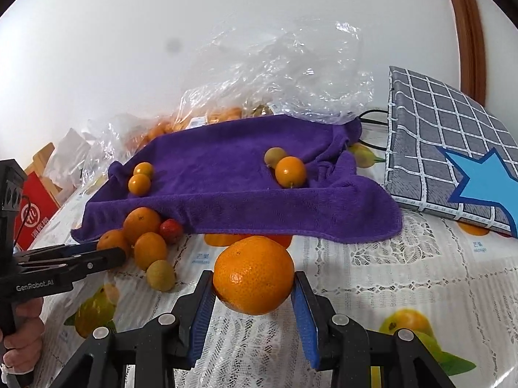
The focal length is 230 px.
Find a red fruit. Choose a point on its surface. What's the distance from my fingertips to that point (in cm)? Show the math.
Where the fingertips would meet: pixel (255, 282), depth ~ 12.9 cm
Red fruit: pixel (171, 230), depth ~ 19.8 cm
Forward = object depth - fingertip depth = 19.8 - 12.9 = 6.9 cm
Right of the fingertips ~ -7.7 cm
Down from the fingertips ~ -2.7 cm
Straight-line distance = sqrt(forward**2 + right**2 + down**2) = sqrt(6.9**2 + (-7.7)**2 + (-2.7)**2) = 10.7 cm
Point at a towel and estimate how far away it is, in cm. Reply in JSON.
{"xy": [213, 182], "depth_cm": 27.0}
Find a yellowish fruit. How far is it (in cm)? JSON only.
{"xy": [160, 274], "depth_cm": 16.1}
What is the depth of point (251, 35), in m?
0.37
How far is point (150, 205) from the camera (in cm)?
21.1
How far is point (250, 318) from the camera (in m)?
0.14
